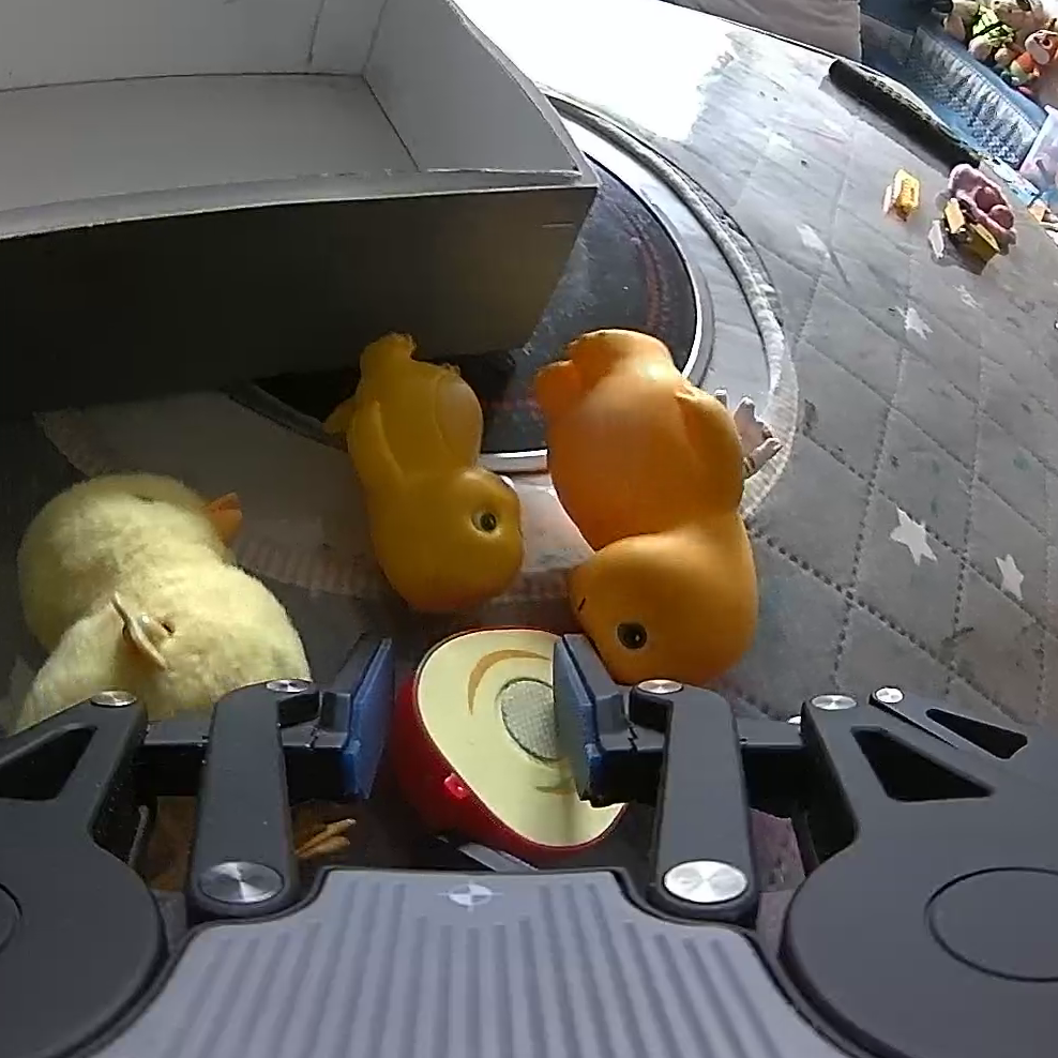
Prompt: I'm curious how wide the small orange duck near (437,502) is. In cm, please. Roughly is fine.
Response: 3cm.

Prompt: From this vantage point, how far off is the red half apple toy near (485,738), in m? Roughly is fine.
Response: 0.13m.

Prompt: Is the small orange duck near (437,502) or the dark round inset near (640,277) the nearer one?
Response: The small orange duck.

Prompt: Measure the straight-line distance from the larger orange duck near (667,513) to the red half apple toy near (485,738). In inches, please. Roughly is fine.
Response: 3in.

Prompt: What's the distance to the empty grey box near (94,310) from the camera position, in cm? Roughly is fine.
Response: 17cm.

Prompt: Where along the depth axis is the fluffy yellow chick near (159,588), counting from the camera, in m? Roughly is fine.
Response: 0.13m.

